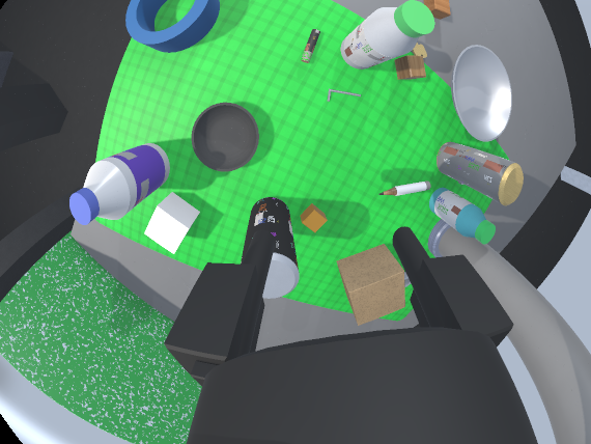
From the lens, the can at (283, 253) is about 190 millimetres away.
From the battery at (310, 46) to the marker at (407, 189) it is 230 millimetres.
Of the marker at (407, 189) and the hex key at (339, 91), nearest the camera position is the hex key.
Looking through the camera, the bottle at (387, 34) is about 130 millimetres away.
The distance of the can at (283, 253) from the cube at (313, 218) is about 113 millimetres.
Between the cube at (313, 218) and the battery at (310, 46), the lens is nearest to the battery.
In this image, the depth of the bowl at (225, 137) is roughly 256 millimetres.
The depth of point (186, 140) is 255 millimetres.
